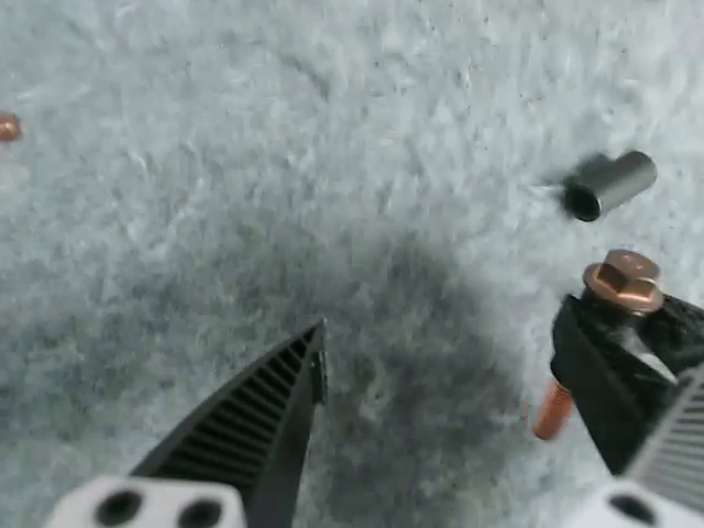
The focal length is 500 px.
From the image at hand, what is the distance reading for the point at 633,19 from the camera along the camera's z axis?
24.0 centimetres

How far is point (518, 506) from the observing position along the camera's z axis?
0.601ft

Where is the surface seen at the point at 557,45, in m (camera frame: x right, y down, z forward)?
(0.093, -0.099, 0.227)

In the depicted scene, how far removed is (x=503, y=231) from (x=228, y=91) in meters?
0.122

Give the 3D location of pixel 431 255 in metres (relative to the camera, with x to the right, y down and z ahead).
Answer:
(0.031, -0.003, 0.195)

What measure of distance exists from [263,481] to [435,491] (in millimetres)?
114

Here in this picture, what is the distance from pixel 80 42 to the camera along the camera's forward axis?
0.182m

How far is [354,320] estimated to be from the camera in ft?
0.602

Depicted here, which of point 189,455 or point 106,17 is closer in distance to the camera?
point 189,455

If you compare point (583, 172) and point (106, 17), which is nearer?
point (106, 17)

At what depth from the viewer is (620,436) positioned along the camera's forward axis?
110mm

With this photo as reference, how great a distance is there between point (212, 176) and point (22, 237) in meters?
0.065

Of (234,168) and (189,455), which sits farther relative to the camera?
(234,168)

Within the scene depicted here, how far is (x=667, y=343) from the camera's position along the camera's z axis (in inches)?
5.77

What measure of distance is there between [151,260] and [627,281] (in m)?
0.148

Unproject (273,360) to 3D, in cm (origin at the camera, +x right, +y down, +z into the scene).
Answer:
(-1.8, 2.2, 11.4)

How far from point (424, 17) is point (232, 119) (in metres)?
0.096

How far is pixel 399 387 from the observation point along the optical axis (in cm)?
18.2

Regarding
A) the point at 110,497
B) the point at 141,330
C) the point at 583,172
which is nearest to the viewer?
the point at 110,497

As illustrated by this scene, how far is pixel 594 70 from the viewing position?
22.9 cm

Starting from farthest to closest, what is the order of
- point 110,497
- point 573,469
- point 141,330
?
1. point 573,469
2. point 141,330
3. point 110,497

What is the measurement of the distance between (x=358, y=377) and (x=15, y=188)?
134 mm

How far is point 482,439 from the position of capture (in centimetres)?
18.5
